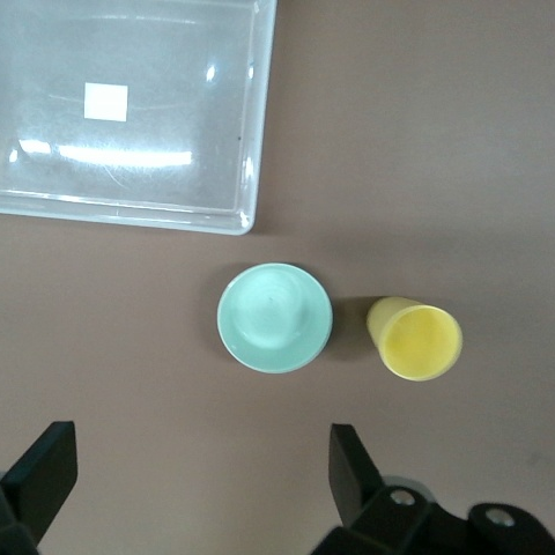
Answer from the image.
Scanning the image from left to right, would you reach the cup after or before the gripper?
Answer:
after
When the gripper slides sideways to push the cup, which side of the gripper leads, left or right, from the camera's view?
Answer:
right
